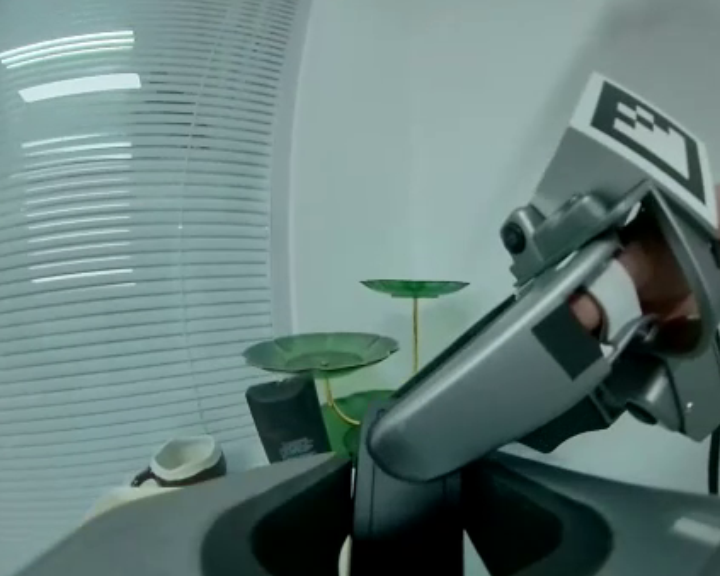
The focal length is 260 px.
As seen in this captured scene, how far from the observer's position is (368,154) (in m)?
0.53

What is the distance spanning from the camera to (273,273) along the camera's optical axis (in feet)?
1.49

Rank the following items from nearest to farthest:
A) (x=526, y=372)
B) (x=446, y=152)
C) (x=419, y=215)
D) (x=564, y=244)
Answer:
(x=526, y=372)
(x=564, y=244)
(x=446, y=152)
(x=419, y=215)

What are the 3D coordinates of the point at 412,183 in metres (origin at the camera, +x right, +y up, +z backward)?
(0.115, 0.245, -0.580)

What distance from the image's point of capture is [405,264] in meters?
0.57

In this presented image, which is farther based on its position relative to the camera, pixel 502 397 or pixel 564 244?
pixel 564 244

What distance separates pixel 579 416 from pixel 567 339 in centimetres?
9.0

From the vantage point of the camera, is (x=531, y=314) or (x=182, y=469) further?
(x=182, y=469)

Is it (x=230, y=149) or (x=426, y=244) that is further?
(x=426, y=244)

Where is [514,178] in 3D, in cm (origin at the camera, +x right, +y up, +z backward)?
(23.7, 18.5, -35.8)

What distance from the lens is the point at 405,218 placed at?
57.0 cm

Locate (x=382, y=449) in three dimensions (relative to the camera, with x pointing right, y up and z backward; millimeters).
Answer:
(6, -50, -70)

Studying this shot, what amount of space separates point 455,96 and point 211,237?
0.53 metres

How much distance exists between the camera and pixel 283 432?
16.7cm

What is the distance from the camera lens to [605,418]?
0.279 ft

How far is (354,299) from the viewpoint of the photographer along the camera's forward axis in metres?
0.51

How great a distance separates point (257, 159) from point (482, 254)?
44.0cm

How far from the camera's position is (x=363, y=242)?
20.53 inches

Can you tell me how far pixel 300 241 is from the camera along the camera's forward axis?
1.535ft

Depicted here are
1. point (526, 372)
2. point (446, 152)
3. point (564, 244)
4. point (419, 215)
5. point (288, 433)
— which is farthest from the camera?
point (419, 215)

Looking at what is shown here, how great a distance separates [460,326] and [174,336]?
510mm
